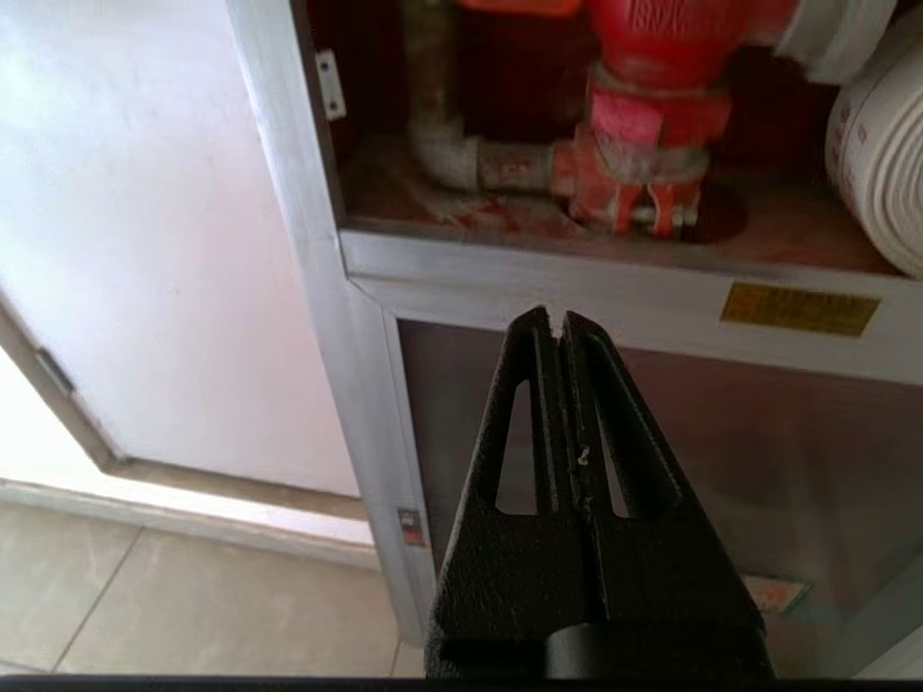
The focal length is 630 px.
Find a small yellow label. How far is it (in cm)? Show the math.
Position in the image: (800, 308)
Endpoints: (726, 300), (871, 318)
Span in the image = √((871 - 726)² + (318 - 300)²) = 146 px
Real span ≈ 9.0 cm
Distance from the camera = focal length × real span / span in the image = 630 × 9.0 / 146 = 38.8 cm
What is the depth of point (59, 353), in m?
0.961
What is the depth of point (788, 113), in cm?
46.0
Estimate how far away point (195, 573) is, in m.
1.213
